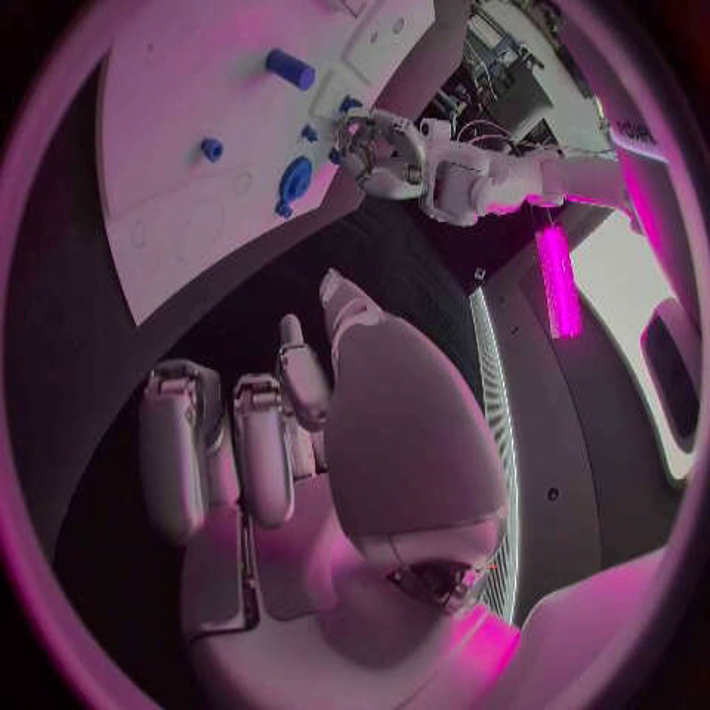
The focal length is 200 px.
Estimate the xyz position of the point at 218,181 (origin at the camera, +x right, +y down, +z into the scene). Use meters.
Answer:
(-0.124, -0.131, 0.137)

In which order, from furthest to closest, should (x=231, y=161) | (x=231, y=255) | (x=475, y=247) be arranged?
(x=475, y=247) > (x=231, y=255) > (x=231, y=161)

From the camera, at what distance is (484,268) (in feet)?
7.368

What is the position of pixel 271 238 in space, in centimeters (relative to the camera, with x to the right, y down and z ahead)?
(-14.4, -17.2, 33.0)

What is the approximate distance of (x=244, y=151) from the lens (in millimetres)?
139

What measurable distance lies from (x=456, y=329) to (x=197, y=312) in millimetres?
2072

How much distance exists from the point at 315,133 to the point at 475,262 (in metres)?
2.797

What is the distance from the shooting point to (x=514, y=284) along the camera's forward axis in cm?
187.8

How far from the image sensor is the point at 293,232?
0.402m

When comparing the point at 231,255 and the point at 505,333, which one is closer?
the point at 231,255

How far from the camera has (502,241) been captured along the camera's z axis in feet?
6.656

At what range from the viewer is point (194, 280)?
0.205 metres

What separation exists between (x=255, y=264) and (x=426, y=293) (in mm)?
1711

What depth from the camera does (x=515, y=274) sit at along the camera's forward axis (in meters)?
1.923

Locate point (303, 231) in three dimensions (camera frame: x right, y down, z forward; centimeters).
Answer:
(-10.9, -24.0, 44.3)

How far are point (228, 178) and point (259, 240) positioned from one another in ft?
0.507

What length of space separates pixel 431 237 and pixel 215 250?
8.712ft

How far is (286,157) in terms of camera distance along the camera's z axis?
199mm

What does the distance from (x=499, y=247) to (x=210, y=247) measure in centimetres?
306.4

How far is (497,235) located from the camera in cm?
202.0

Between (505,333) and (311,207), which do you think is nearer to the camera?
(311,207)

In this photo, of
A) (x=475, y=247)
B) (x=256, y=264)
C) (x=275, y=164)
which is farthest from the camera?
(x=475, y=247)

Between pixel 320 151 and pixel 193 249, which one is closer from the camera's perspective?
pixel 193 249
